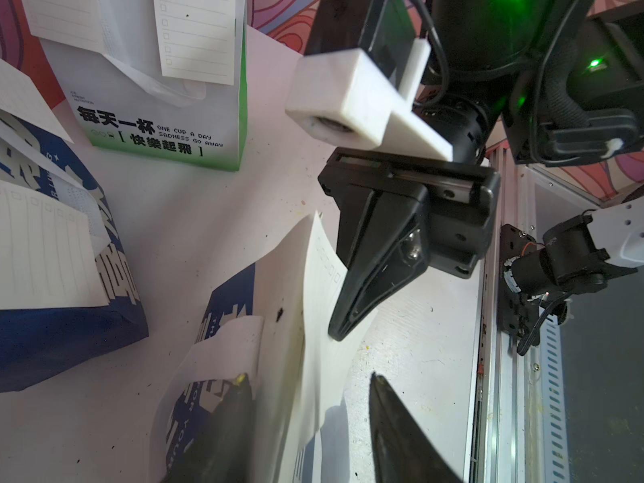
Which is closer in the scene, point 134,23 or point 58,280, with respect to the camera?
point 58,280

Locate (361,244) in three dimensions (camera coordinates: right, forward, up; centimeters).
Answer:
(2.2, 15.8, -0.1)

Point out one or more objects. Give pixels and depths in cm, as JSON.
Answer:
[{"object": "green-white bag", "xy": [171, 125], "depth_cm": 33.5}, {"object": "blue-white Chinese-character bag", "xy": [25, 343], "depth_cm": 16.3}]

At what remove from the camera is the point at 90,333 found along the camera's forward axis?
0.204 metres

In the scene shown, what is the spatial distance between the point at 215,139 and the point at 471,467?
51.9cm

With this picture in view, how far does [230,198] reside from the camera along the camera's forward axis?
1.302 ft

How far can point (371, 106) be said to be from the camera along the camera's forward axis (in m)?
0.103

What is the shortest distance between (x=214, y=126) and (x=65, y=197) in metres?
0.181

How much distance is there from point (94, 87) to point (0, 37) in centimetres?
15.0

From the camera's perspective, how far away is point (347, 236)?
0.165 meters

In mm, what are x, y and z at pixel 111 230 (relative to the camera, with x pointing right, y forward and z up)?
(-233, 286, 12)

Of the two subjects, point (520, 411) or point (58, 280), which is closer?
point (58, 280)

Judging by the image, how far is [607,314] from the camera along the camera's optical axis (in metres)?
0.526

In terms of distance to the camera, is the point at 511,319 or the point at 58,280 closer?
the point at 58,280

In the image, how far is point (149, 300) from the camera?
0.316 meters

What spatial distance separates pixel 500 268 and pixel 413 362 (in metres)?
0.235

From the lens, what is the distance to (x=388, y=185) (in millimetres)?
158

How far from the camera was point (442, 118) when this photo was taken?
0.582ft
